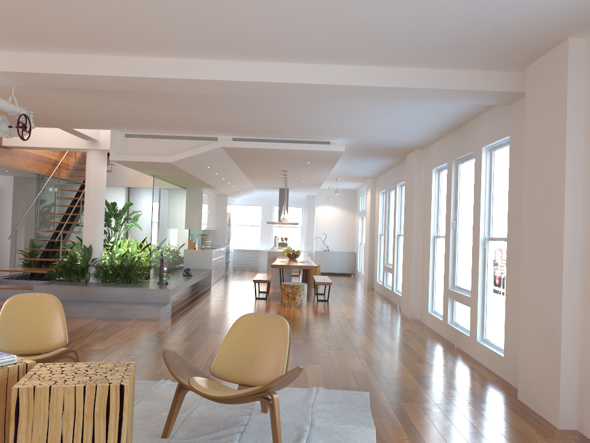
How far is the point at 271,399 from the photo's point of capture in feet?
10.4

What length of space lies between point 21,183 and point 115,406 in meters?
11.3

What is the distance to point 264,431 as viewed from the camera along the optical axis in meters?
3.54

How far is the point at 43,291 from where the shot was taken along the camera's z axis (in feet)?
27.0

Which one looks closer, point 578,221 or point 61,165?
point 578,221

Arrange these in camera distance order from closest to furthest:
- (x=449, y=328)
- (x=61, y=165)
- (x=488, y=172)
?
(x=488, y=172) → (x=449, y=328) → (x=61, y=165)

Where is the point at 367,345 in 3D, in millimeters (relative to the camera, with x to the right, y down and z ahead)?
(867, 1483, 6402)

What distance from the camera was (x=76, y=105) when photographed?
623 cm

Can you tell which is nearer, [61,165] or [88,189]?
[88,189]

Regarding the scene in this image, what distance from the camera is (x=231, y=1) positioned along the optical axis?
342cm

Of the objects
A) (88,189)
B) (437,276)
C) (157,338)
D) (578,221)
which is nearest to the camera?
(578,221)

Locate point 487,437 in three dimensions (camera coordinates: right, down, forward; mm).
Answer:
(1291, 1450, 3573)

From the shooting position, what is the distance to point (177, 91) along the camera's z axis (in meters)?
5.10

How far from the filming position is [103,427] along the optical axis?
2.73 meters

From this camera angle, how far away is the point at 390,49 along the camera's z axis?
13.8 feet

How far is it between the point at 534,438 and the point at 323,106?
3.75 m

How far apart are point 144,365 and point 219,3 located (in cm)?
338

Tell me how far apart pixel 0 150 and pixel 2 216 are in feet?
12.6

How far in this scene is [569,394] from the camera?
3.78m

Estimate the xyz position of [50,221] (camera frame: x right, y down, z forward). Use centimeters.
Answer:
(-464, 1, 1017)

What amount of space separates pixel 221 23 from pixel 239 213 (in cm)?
1414

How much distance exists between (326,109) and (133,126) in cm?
296

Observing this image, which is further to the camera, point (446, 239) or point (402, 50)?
point (446, 239)
